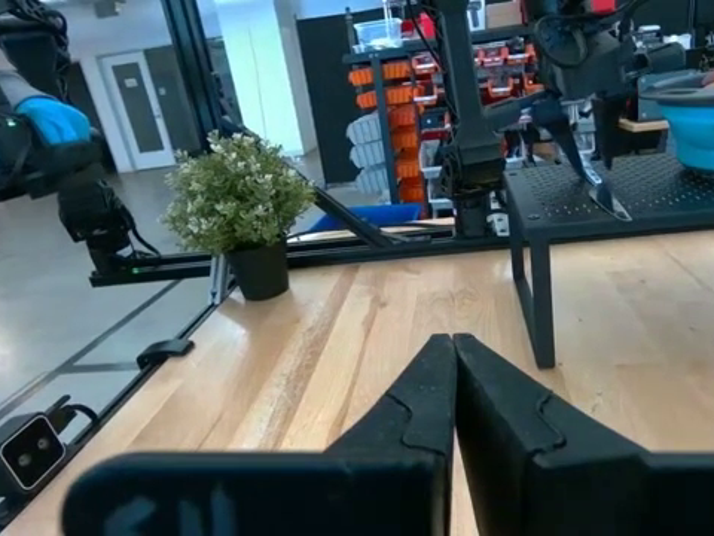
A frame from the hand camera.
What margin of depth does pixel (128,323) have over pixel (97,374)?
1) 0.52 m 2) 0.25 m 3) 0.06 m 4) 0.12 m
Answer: 1) 0.52 m
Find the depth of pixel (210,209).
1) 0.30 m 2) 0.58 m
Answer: 2) 0.58 m
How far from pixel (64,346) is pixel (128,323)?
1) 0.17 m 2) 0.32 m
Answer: 2) 0.32 m
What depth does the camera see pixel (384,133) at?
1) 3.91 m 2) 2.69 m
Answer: 2) 2.69 m
